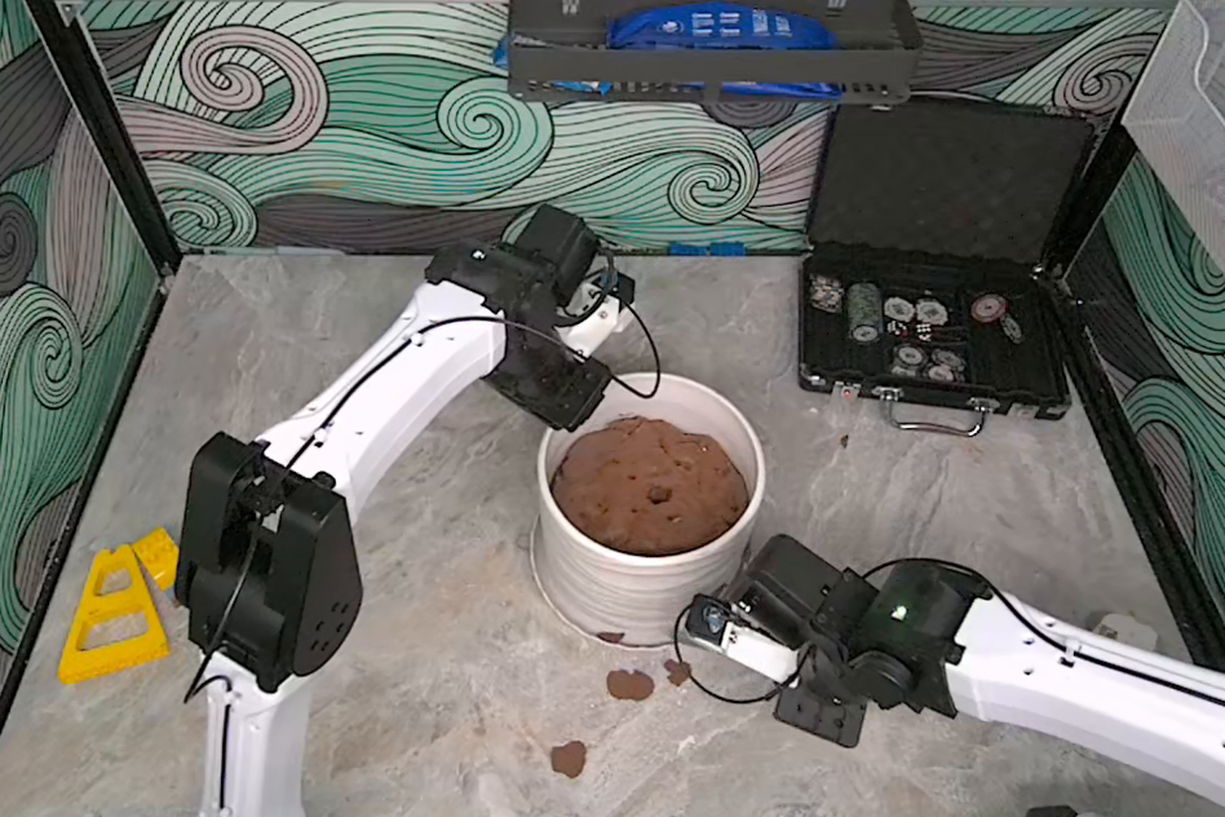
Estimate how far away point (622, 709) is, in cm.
86.2
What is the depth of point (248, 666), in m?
0.556
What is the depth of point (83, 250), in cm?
107.8
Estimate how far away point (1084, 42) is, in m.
1.043
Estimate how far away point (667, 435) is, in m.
0.920
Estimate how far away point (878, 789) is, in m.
0.818
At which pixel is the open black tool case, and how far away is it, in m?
(927, 292), 1.185 m
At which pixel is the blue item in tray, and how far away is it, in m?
(676, 26), 0.944 m
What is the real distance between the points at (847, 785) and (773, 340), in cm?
50.7
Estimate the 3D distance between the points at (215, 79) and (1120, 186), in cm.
108.7
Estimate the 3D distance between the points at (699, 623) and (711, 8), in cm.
60.1
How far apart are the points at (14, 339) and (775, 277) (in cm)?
87.0
